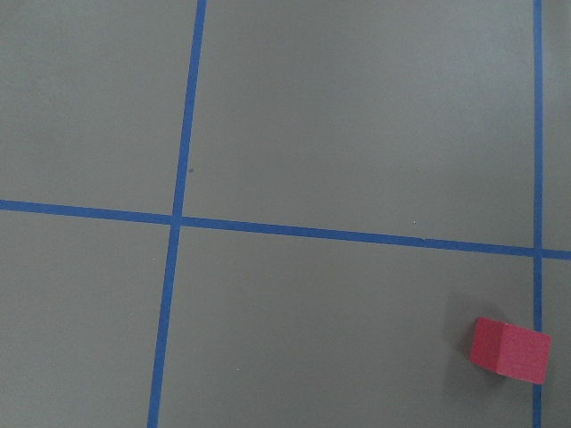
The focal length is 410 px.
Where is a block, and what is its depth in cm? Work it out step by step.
Pixel: (512, 351)
Edges: (504, 374), (516, 326)
Span in the image = sqrt((516 - 504)^2 + (374 - 326)^2) = 49 px
True span: about 4.8 cm
Distance from the camera = focal length * true span / span in the image = 410 * 4.8 / 49 = 40.2 cm
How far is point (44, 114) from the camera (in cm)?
43.7
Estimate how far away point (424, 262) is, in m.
0.454
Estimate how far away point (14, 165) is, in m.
0.429
